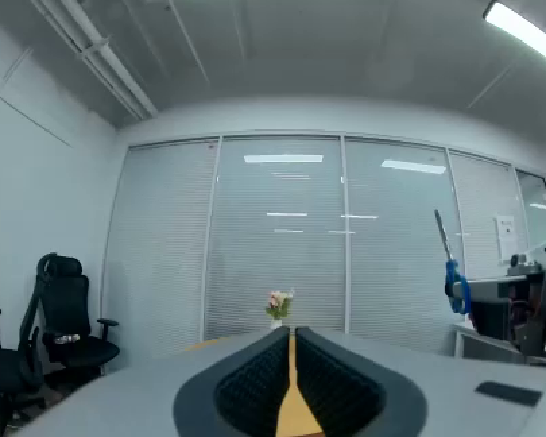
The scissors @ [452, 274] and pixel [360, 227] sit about 1.38 metres from each other.
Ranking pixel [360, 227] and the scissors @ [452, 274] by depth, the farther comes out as pixel [360, 227].
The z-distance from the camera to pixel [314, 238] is 1.54 metres.
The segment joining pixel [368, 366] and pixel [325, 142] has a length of 1.89 metres.
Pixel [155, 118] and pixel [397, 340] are 3.15 metres apart.
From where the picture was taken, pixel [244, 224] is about 1.61 metres away.
